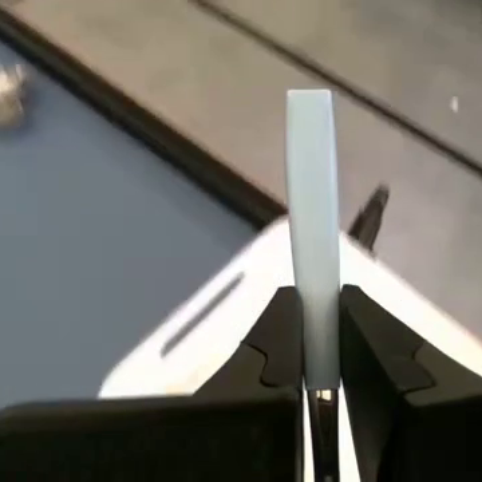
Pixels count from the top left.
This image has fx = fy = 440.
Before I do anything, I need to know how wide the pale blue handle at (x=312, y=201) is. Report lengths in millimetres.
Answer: approx. 12 millimetres
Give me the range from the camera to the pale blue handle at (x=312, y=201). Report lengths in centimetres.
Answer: approx. 11.5 centimetres
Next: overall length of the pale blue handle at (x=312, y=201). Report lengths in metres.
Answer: approx. 0.076 metres
